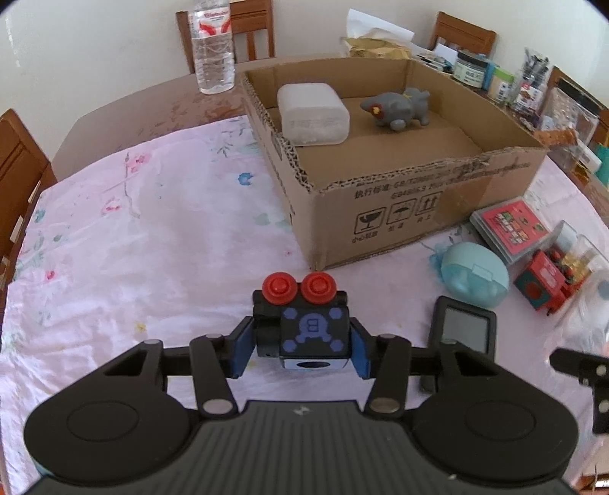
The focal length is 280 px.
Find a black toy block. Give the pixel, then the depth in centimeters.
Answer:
[305,323], 13.3 centimeters

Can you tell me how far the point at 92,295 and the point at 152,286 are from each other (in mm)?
59

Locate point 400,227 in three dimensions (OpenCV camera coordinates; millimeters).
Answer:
(68, -20, 187)

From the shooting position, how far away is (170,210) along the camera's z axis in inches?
9.14

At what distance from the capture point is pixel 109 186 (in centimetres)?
25.9

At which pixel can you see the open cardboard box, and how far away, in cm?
(419, 197), 16.6 cm

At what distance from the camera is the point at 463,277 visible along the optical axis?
0.568ft

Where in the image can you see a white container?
(311, 114)

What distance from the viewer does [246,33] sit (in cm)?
87.7

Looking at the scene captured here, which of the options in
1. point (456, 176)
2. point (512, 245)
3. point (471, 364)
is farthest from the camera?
point (512, 245)

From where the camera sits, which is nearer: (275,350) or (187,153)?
(275,350)

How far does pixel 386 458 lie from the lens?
42 mm

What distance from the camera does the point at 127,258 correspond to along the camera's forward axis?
0.662ft

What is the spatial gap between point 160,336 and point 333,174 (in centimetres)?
18.4

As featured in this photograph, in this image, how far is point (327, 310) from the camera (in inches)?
5.30

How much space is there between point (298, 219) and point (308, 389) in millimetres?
102

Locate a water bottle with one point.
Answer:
(213, 45)

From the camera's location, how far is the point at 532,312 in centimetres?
17.1

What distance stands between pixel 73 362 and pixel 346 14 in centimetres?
149.3

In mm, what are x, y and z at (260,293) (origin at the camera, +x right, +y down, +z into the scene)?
(-21, 20, 147)

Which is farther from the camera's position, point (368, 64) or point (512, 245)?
point (368, 64)
